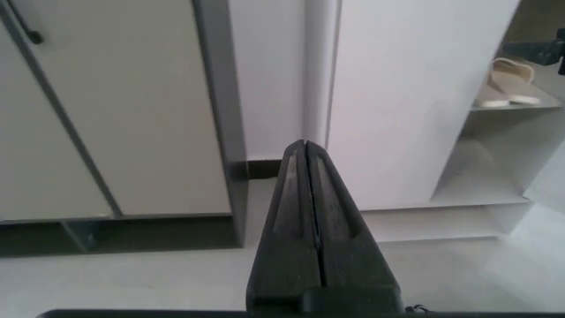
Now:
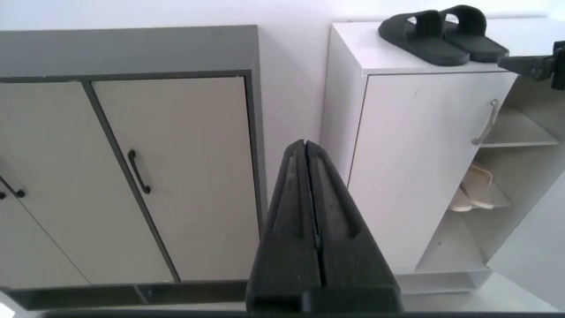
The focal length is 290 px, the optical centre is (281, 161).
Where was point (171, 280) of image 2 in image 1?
[110, 213]
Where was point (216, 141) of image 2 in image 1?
out of view
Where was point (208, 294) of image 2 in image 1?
[165, 239]
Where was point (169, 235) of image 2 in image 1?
[92, 137]
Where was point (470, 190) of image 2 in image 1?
[505, 87]
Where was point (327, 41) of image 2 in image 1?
out of view
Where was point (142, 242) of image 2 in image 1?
[57, 149]
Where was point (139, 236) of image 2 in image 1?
[50, 138]
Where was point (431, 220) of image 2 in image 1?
[455, 114]
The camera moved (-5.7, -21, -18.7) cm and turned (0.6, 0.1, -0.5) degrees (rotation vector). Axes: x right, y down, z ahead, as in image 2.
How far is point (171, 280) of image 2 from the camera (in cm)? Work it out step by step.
In image 1: (110, 213)
Lens distortion: small
Without the rotation = (110, 213) rotated by (-0.6, -0.1, 0.5) degrees = (109, 215)
Parallax in y = 215 − 280 = -65 px
Pixels from centre = 215 − 161 = 54 px
Depth = (focal length × move down − pixels from centre × move ahead) ÷ parallax = (290 × (-21) − 54 × (-18.7)) ÷ (-65) = (-6090 − (-1009.8)) ÷ (-65) = -5080.2 ÷ (-65) = 78.2 cm
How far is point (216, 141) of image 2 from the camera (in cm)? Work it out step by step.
In image 1: out of view, so can't triangulate
Depth ≈ 52.4 cm
